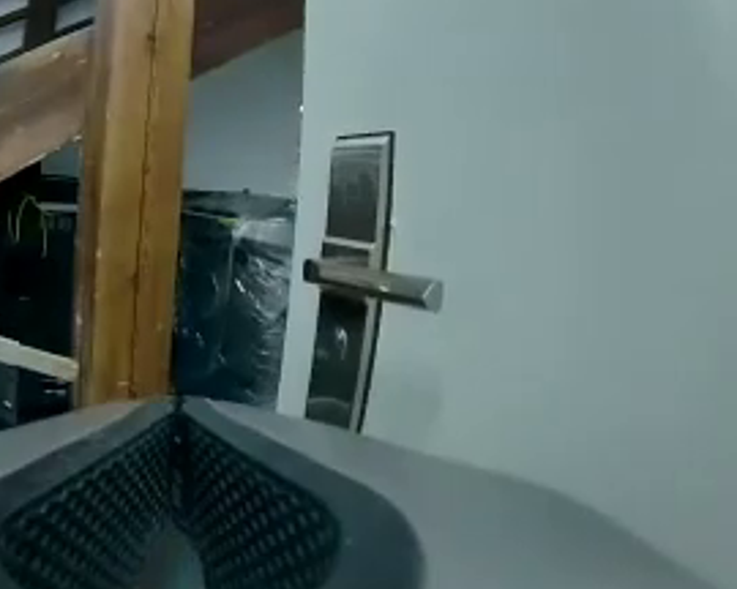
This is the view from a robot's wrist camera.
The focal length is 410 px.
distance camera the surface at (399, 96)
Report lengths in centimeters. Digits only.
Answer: 37.7
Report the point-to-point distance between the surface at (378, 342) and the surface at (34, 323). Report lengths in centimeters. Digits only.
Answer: 116.7
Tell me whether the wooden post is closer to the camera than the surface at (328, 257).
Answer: No
